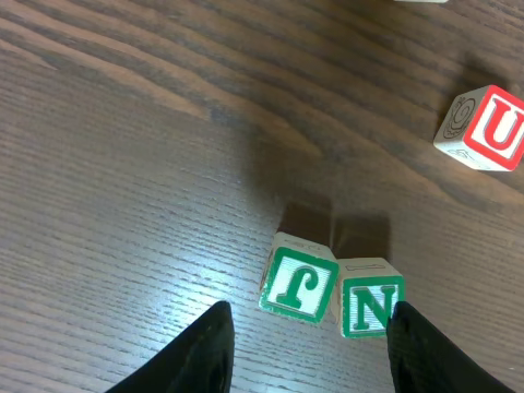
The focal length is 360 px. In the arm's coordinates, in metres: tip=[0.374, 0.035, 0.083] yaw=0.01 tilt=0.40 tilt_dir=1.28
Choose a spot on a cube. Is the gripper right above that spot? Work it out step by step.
Cube: at (301, 269)
Going straight down, the gripper lands at: (288, 263)
Error right in the picture ≈ 0.006 m
Error up in the picture ≈ -0.002 m
Picture right, in the arm's axes = (cos(yaw), sin(yaw)) = (cos(0.01), sin(0.01)) = (1.000, 0.010)
Picture up, in the arm's axes = (-sin(yaw), cos(yaw)) = (-0.010, 1.000)
Move = error right * picture right + error up * picture up = 0.006 * (1.000, 0.010) + (-0.002) * (-0.010, 1.000) = (0.006, -0.002) m
Target = tip + move = (0.374, 0.035) + (0.006, -0.002) = (0.380, 0.033) m
Length of the move = sqrt(0.006^2 + (-0.002)^2) = 0.006 m
Lined up (within 0.02 m)? 0.006 < 0.02, so yes
